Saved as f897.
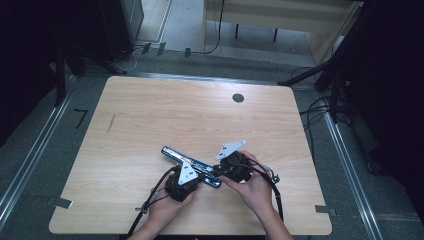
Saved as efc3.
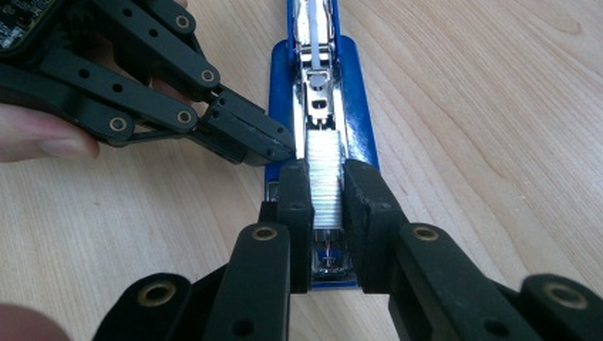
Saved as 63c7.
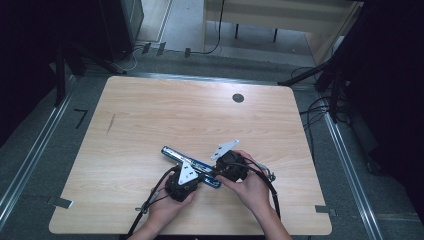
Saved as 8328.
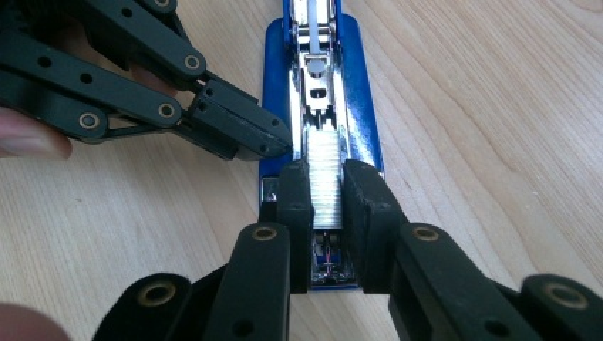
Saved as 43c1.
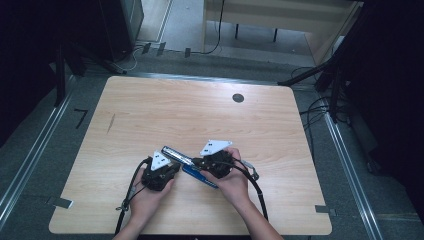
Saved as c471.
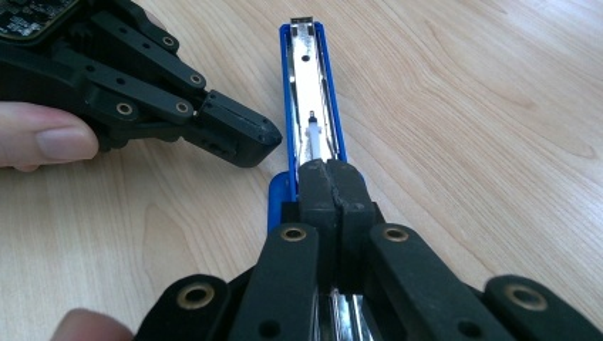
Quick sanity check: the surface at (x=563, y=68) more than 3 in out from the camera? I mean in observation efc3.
yes

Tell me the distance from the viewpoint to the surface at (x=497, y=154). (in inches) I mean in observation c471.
approximately 6.8 in

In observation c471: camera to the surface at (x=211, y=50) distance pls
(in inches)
approximately 8.7 in

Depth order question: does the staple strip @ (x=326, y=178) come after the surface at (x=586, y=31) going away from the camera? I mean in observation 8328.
no

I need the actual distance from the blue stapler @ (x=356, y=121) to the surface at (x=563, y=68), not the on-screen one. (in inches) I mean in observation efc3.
approximately 4.9 in

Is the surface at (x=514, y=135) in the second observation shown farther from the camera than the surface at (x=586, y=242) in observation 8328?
yes

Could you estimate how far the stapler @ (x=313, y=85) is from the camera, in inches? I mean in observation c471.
approximately 5.9 in

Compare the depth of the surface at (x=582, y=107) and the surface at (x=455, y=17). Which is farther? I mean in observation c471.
the surface at (x=455, y=17)

